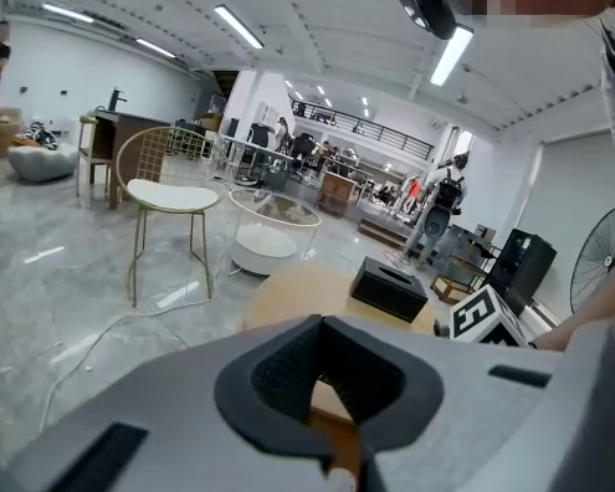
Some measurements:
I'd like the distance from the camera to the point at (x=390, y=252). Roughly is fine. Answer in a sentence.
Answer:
The depth of the point at (x=390, y=252) is 270 cm.
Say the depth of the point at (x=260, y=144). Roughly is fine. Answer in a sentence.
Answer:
From the lens, the point at (x=260, y=144) is about 385 cm away.
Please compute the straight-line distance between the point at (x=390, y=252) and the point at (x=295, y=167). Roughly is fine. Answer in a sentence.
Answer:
The distance of the point at (x=390, y=252) from the point at (x=295, y=167) is about 310 cm.
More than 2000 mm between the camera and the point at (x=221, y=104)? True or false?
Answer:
True
